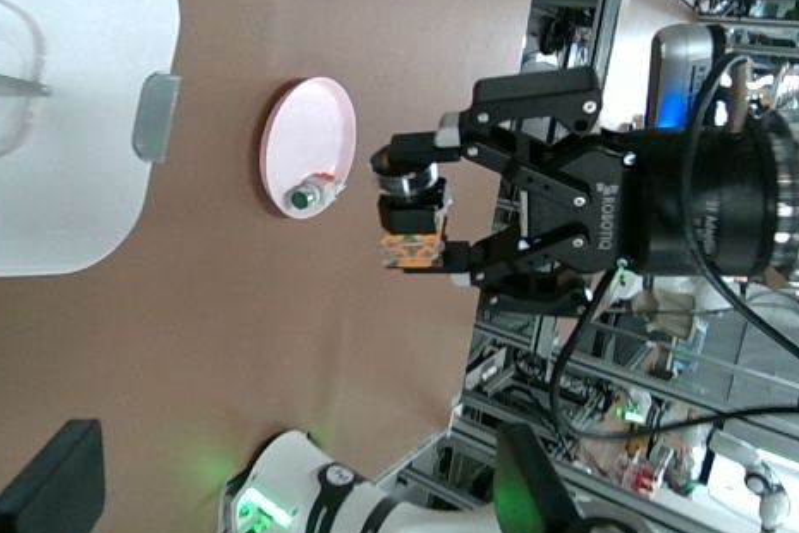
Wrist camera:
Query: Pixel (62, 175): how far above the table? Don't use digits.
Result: Fifteen centimetres.
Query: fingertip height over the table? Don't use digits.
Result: Forty-six centimetres.
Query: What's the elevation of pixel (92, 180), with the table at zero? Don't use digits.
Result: Fifteen centimetres.
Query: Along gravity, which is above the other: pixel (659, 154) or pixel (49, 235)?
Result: Pixel (659, 154).
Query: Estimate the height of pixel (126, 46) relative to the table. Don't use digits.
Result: Fifteen centimetres.
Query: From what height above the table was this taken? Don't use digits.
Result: Fifty-four centimetres.
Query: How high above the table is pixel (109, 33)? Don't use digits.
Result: Fifteen centimetres.
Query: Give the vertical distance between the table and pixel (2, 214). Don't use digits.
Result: Fifteen centimetres.
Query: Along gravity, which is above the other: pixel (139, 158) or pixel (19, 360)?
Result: Pixel (139, 158).
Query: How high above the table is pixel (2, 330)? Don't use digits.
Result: Zero centimetres.
